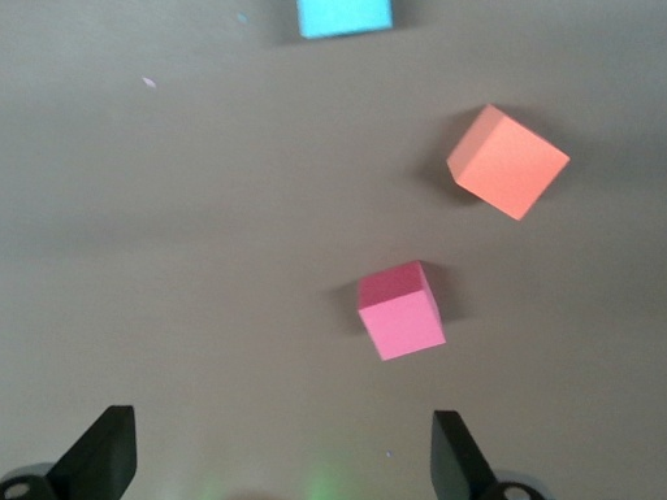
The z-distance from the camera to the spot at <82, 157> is 47 centimetres.
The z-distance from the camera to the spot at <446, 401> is 56 centimetres.
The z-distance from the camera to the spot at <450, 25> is 40 centimetres.
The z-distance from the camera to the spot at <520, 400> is 55 centimetres.
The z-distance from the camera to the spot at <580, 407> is 55 centimetres.
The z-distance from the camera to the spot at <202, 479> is 65 centimetres.
